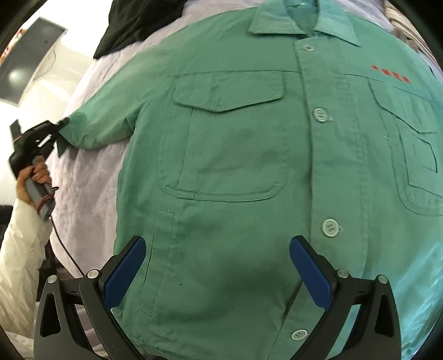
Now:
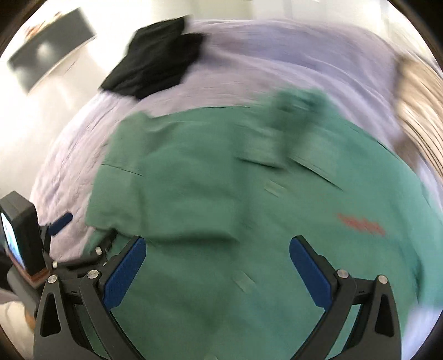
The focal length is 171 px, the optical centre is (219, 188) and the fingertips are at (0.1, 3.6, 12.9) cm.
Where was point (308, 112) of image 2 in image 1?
[310, 5]
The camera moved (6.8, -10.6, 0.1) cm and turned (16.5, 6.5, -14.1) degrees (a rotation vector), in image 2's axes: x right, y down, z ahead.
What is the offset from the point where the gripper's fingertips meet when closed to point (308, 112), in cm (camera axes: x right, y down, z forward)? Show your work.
In image 1: (310, 5)
Lens distortion: too large to triangulate
Depth by eye ≈ 22.5 cm
Right of the camera ≈ 14.2 cm
Down from the camera ≈ -12.1 cm
From the fingertips = (right, down, depth) − fingertips = (14.2, -12.1, 22.5) − (0.1, 3.6, 12.9) = (14.1, -15.7, 9.6) cm
Between the fingers? no
